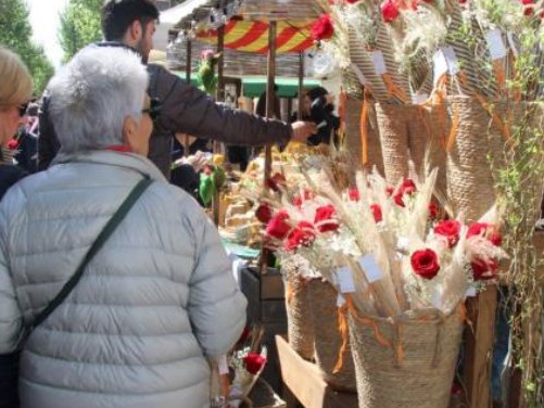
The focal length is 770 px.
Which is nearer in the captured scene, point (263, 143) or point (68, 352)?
point (68, 352)

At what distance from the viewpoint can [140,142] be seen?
1.83 metres

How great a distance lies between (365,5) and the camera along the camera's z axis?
8.41 feet

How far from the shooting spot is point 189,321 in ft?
5.86

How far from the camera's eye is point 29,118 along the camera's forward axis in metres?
8.41

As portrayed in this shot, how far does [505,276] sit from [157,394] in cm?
98

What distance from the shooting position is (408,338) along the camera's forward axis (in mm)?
2031

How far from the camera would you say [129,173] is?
1750mm

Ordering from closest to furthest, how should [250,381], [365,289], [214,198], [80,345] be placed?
[80,345] → [365,289] → [250,381] → [214,198]

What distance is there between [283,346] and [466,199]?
113 cm

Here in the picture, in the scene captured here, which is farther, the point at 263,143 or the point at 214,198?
the point at 214,198

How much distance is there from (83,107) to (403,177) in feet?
3.85

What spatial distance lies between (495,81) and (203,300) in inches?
40.4

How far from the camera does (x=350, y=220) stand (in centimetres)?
213

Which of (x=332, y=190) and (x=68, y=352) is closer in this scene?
(x=68, y=352)

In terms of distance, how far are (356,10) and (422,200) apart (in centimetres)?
77

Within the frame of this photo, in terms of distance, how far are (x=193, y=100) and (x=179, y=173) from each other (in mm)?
1519

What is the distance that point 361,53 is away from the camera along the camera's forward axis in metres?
2.54

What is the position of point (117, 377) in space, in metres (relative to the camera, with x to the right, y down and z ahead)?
(-0.33, 0.38, 1.70)

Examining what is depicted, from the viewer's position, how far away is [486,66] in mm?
2164

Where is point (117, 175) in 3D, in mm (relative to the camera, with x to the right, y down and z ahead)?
(-342, -64, 1731)

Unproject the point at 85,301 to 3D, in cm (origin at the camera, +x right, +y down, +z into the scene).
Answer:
(-41, 21, 170)

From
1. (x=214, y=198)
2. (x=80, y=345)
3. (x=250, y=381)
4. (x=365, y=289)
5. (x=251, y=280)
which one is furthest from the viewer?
(x=214, y=198)
